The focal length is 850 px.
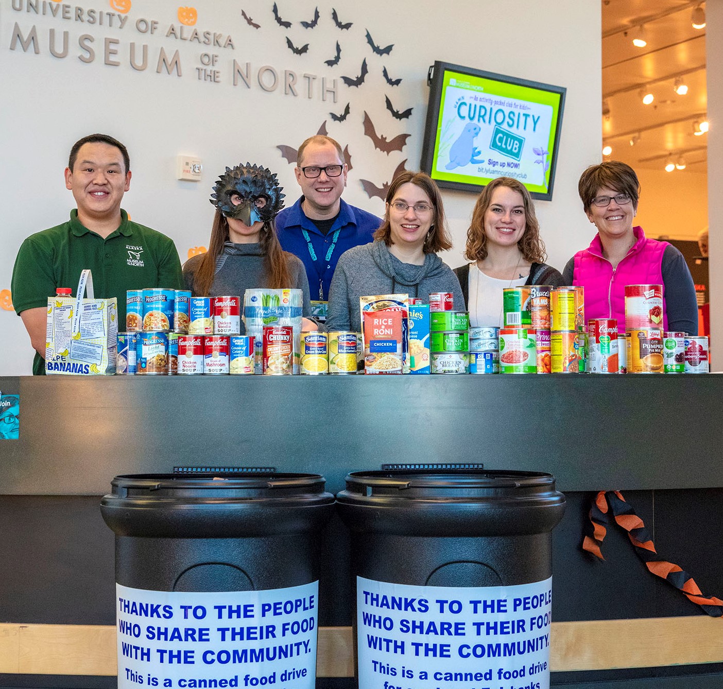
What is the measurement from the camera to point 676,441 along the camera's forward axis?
2246 millimetres

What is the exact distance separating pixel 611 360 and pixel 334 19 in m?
2.89

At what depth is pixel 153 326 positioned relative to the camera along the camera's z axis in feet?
7.14

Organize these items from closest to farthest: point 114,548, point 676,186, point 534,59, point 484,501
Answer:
1. point 484,501
2. point 114,548
3. point 534,59
4. point 676,186

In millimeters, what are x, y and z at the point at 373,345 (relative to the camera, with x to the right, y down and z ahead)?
(30, 3, 2164)

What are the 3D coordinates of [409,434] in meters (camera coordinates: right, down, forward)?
(0.12, 0.23, 2.11)

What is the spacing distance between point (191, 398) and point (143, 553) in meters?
0.47

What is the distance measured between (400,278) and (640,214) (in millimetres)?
10501

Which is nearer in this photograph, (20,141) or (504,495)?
(504,495)

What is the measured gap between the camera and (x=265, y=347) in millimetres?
2160

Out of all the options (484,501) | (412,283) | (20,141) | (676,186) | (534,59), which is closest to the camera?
(484,501)

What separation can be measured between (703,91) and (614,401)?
810 centimetres

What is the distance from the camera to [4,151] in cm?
356

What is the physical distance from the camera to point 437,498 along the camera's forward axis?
5.58 ft

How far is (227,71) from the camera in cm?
412

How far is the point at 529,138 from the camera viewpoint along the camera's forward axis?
4977mm

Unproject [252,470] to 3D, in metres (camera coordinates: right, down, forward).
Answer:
(-0.27, 0.31, 2.07)

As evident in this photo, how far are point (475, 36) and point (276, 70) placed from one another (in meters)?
1.31

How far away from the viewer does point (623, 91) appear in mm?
9172

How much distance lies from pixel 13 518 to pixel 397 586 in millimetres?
1067

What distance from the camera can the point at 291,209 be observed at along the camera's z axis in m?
3.66

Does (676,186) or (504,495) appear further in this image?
(676,186)
